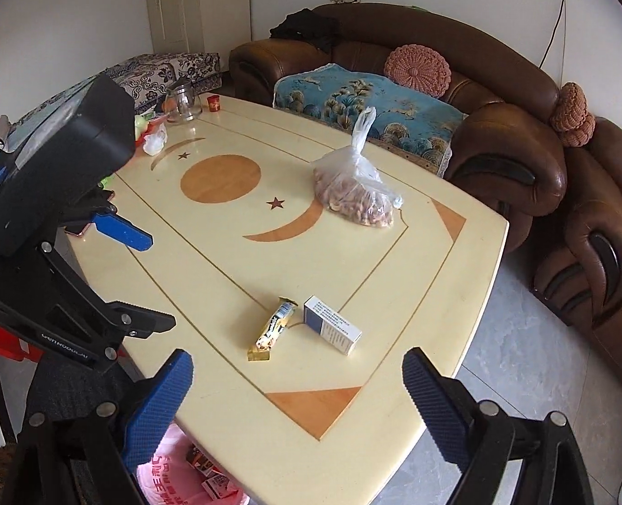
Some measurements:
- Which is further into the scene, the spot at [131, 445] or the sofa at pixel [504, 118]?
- The sofa at pixel [504, 118].
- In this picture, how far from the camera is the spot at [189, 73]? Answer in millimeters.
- 1580 millimeters.
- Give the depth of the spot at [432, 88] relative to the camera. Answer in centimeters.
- 117 centimeters.
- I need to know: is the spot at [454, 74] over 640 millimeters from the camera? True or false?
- True.
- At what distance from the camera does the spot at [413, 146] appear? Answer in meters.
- 1.00 meters.
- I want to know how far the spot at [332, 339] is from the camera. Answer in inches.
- 15 inches.
